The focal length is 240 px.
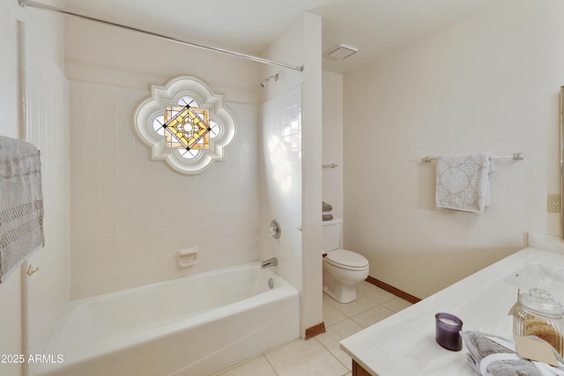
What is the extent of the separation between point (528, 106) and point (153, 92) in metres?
2.64

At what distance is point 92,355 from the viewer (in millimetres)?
1215

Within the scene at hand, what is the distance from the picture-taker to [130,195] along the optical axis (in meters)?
1.89

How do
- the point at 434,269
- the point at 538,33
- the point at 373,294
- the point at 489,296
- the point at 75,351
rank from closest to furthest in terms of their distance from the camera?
1. the point at 489,296
2. the point at 75,351
3. the point at 538,33
4. the point at 434,269
5. the point at 373,294

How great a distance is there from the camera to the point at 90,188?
5.77 feet

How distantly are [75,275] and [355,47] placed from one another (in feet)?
9.73

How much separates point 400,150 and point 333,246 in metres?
1.18

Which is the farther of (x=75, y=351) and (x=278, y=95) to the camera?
(x=278, y=95)

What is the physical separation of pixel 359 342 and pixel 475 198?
5.27 ft

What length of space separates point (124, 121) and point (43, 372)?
156cm

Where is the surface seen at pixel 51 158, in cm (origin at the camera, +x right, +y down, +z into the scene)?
(-132, -17, 138)

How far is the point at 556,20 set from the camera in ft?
4.67

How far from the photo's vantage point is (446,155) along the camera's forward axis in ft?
6.30

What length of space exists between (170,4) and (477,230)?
275 centimetres

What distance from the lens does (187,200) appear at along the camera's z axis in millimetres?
2109

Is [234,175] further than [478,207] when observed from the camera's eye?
Yes

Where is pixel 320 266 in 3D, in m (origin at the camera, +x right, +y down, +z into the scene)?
(0.30, 0.62, 1.92)

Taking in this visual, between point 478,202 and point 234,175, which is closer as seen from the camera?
point 478,202

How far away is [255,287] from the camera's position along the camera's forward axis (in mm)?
2266

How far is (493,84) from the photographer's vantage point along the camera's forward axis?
170cm

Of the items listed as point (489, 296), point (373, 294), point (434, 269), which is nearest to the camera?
point (489, 296)

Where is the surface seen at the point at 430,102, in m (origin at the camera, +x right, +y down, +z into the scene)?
(1.28, -0.74, 2.08)

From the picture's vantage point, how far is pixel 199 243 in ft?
7.12
